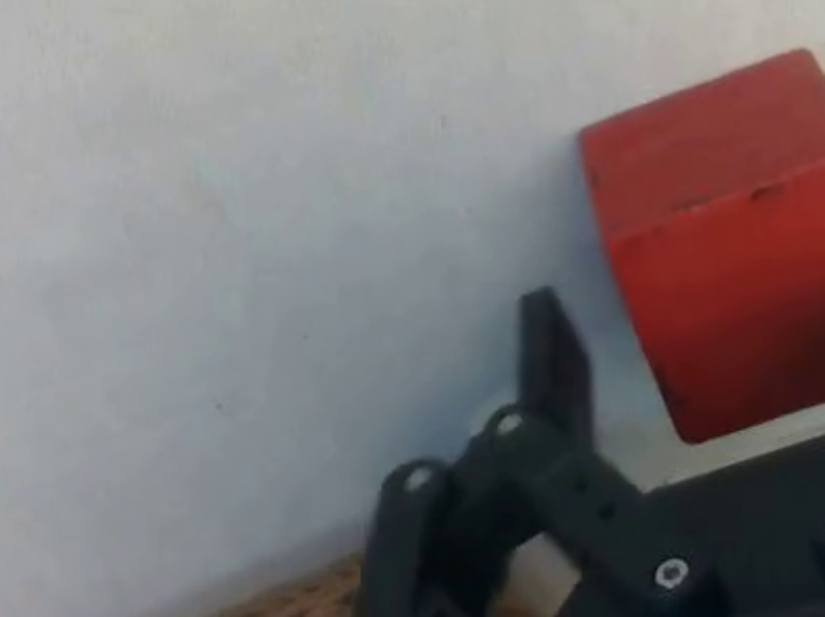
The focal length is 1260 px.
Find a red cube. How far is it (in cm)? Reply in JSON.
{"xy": [738, 212], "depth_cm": 21.8}
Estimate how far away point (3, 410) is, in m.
0.29
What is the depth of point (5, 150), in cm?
25.2
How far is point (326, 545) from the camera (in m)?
0.32
